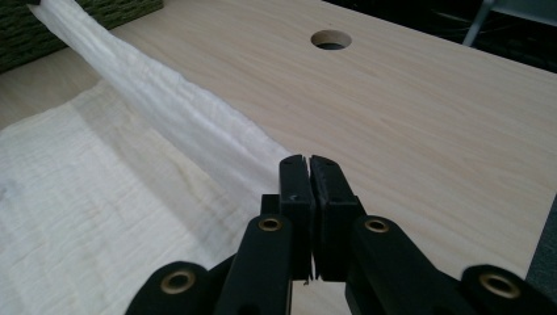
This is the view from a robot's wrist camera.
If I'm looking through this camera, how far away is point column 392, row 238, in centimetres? It's 6 cm away.
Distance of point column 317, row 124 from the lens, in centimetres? The depth is 26 cm.
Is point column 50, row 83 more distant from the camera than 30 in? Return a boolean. false
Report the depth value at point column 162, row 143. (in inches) 10 in, roughly.
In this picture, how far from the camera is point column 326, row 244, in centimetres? I'd say 8 cm.
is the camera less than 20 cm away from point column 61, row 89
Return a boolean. false
